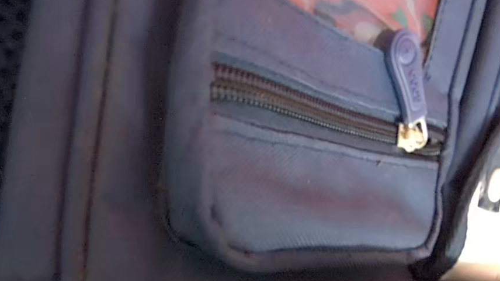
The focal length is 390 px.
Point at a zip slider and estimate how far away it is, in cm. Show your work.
Pixel: (403, 51)
Opposite edges: (401, 30), (415, 150)
Apparent span = √((415 − 401)² + (150 − 30)²) = 121 px
Real span ≈ 3.6 cm
Distance from the camera = focal length × real span / apparent span = 390 × 3.6 / 121 = 11.6 cm
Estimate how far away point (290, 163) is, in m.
0.099
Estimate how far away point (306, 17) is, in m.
0.101
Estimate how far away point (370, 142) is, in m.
0.117
